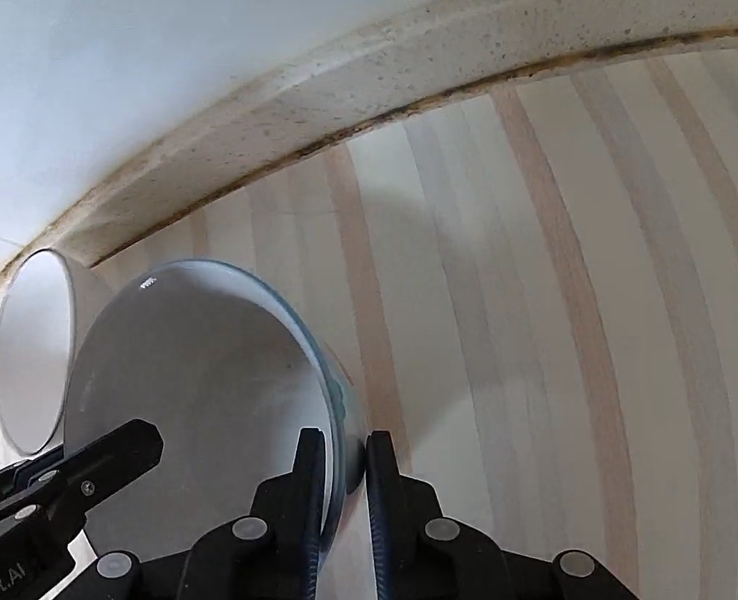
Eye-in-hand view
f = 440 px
<question>Is pixel <462, 549> nearer the camera than pixel <101, 22>, or is it the reverse?</question>
<answer>Pixel <462, 549></answer>
<question>Q: distance between pixel <172, 517> and pixel <675, 525>? Roughly is fine.</question>
<answer>7 in</answer>
<question>Depth estimate for pixel <172, 517>, please. Roughly is fine.</question>
<answer>5 in</answer>
<question>closest to cam between pixel <217, 56> and pixel <477, 84>?</question>
<answer>Pixel <217, 56></answer>
<question>Is pixel <134, 251> less than 20 in away from where the picture was taken?</question>
<answer>Yep</answer>
<question>Is distance camera to pixel <675, 525> smaller than 8 in?</question>
<answer>Yep</answer>
